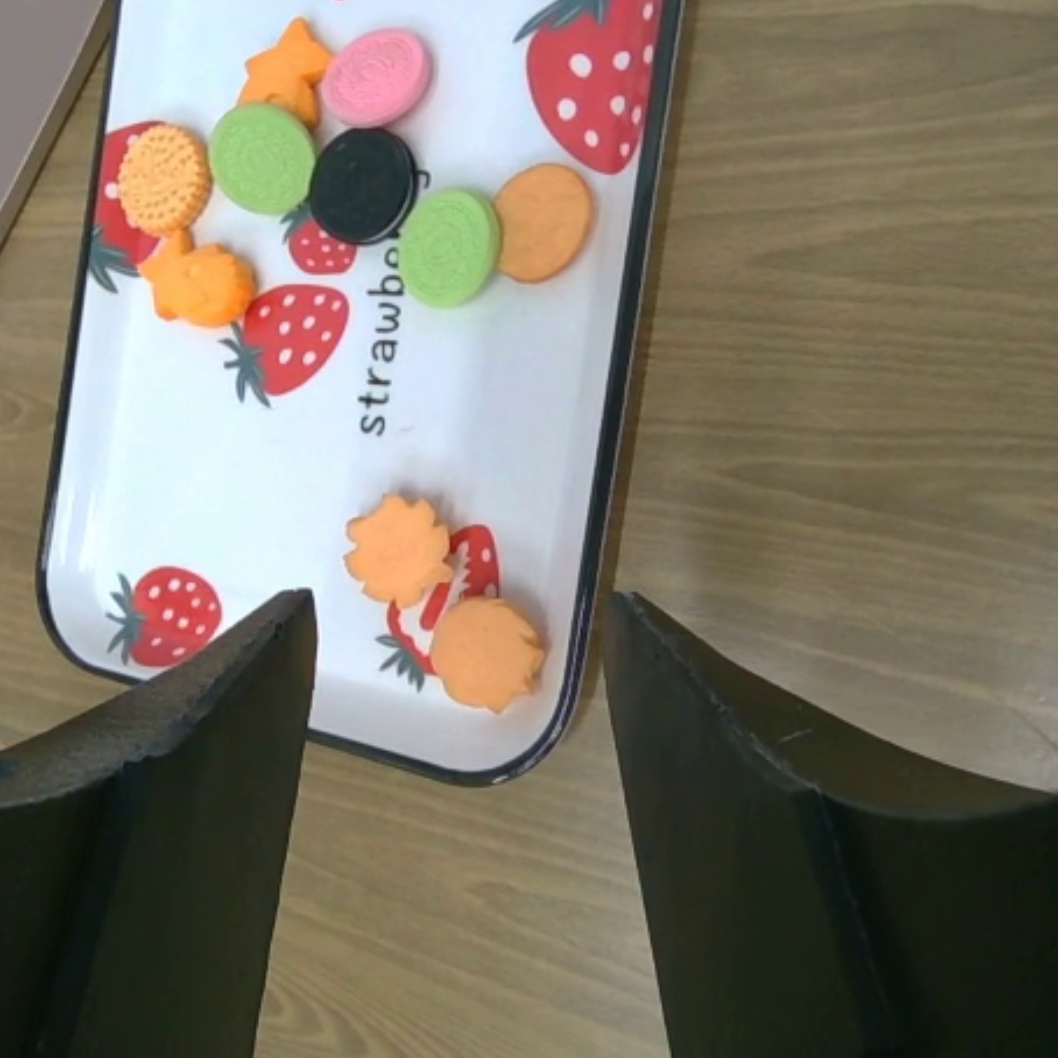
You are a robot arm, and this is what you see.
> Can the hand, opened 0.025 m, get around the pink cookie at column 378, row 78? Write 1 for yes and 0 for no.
0
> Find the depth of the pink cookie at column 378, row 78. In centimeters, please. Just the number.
35.3
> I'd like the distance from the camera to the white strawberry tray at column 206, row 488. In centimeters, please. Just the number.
39.7
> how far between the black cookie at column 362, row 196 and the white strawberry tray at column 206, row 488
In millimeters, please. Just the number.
140
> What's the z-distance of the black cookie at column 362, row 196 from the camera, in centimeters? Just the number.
35.6
